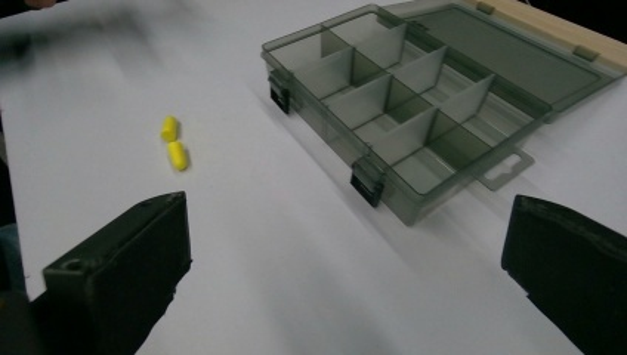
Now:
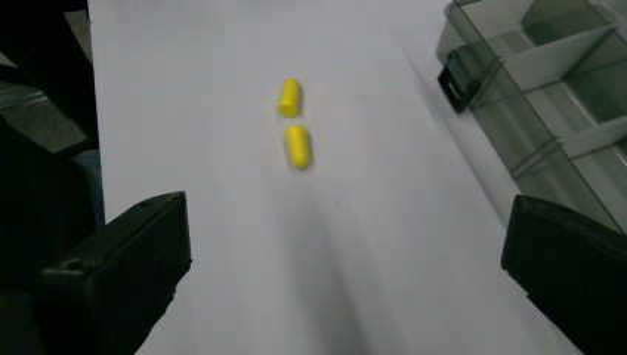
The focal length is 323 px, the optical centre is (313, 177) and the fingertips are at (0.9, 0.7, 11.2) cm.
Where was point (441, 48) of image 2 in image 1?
[267, 77]
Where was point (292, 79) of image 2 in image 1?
[169, 115]
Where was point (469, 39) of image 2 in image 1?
[276, 66]
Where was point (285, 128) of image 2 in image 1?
[167, 147]
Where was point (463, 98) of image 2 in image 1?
[284, 102]
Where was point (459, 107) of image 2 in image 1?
[285, 109]
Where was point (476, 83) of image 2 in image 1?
[285, 89]
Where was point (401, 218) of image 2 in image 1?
[258, 185]
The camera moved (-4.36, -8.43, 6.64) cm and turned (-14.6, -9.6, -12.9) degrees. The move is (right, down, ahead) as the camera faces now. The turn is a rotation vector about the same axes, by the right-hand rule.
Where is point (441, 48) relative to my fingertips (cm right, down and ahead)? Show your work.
Same point in image 1: (267, 77)
Lens distortion: small
Corrected for the turn = (267, 77) rotated by (14.6, 9.6, 12.9) degrees = (355, -25)
Disparity in x = 355 − 441 = -86 px
Pixels from centre = 355 − 313 = 42 px
Depth = (focal length × move right − pixels from centre × move ahead) ÷ disparity = (323 × (-4.36) − 42 × 6.64) ÷ (-86) = (-1408.28 − 278.88) ÷ (-86) = -1687.16 ÷ (-86) = 19.6 cm
Right of the camera ≈ 7.9 cm
Down from the camera ≈ -8.0 cm
Offset = (right, down, depth) − fingertips = (7.9, -8.0, 19.6) − (0.9, 0.7, 11.2) = (7.0, -8.7, 8.4) cm
Between the fingers? no
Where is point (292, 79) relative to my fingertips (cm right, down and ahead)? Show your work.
Same point in image 1: (169, 115)
Lens distortion: small
Corrected for the turn = (169, 115) rotated by (14.6, 9.6, 12.9) degrees = (246, 3)
Disparity in y = 3 − 79 = -76 px
Pixels from centre = 3 − 177 = -174 px
Depth = (focal length × move down − pixels from centre × move ahead) ÷ disparity = (323 × (-8.43) − (-174) × 6.64) ÷ (-76) = (-2722.89 − (-1155.36)) ÷ (-76) = -1567.53 ÷ (-76) = 20.6 cm
Right of the camera = (x − centre x) × depth ÷ focal length = (292 − 313) × 20.6 ÷ 323 = -1.3 cm
Down from the camera = (y − centre y) × depth ÷ focal length = (79 − 177) × 20.6 ÷ 323 = -6.3 cm
Offset = (right, down, depth) − fingertips = (-1.3, -6.3, 20.6) − (0.9, 0.7, 11.2) = (-2.2, -7.0, 9.4) cm
Between the fingers? no
